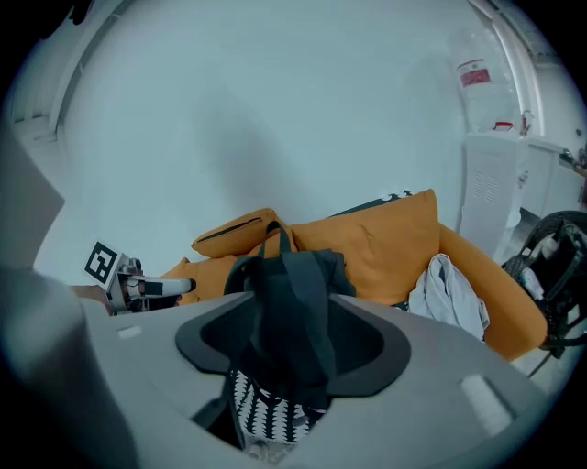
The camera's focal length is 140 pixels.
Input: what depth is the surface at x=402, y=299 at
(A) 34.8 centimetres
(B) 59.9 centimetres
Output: (A)
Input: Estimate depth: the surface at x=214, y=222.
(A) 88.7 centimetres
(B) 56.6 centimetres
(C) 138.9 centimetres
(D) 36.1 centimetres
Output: (B)
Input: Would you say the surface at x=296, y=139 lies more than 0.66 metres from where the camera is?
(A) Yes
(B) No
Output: (B)
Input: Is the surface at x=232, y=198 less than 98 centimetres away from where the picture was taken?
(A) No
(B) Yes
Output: (B)
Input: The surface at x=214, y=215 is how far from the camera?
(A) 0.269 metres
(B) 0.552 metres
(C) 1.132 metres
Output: (B)
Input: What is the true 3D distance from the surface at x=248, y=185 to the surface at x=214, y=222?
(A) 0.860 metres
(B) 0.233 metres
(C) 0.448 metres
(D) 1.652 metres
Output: (B)
